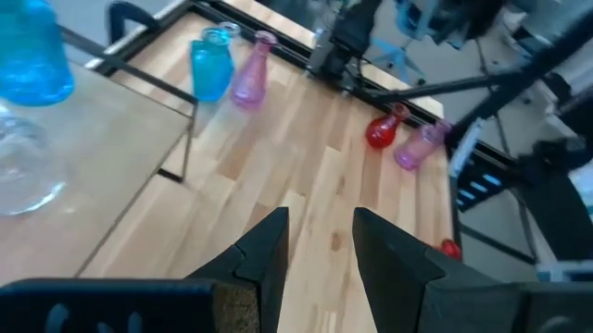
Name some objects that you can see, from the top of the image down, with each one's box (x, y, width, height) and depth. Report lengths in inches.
- blue glass bottle: [0, 0, 74, 106], 10.5 in
- clear glass jar: [218, 21, 24, 35], 22.2 in
- blue glass bottle: [190, 28, 44, 74], 19.8 in
- pink glass bottle: [230, 31, 47, 79], 22.7 in
- red object: [365, 103, 45, 46], 25.8 in
- clear glass jar: [0, 113, 65, 103], 8.7 in
- pink glass bottle: [395, 120, 56, 50], 24.7 in

